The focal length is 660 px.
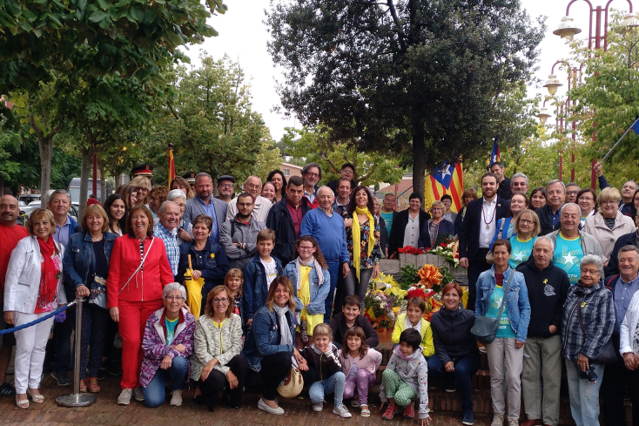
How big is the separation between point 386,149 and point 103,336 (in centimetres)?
910

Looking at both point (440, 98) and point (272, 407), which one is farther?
point (440, 98)

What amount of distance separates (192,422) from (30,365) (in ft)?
5.78

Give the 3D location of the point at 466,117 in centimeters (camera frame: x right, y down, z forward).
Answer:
(292, -190, 1308)

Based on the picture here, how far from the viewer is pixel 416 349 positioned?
6.52m

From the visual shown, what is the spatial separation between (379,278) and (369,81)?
5942 millimetres

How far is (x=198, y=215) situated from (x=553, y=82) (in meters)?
16.0

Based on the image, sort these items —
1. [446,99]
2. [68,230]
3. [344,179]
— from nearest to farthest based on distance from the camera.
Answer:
[68,230], [344,179], [446,99]

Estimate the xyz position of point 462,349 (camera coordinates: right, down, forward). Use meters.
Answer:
(1.46, 1.40, 6.69)

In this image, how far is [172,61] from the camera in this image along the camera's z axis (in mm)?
10170

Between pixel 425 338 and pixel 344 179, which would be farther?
pixel 344 179

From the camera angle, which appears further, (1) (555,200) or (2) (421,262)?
(2) (421,262)

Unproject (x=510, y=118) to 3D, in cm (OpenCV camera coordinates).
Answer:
(402, -198, 1382)

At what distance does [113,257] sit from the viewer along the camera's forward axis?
663 cm

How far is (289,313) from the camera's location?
6.86m

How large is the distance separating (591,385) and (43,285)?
533 cm

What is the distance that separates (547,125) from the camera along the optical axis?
28.1 meters

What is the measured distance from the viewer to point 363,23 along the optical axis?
1326cm

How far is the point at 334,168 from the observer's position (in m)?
26.8

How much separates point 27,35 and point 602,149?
1535 cm

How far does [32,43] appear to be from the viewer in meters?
7.22

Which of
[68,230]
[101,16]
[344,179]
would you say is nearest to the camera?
[101,16]

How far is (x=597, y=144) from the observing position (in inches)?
708
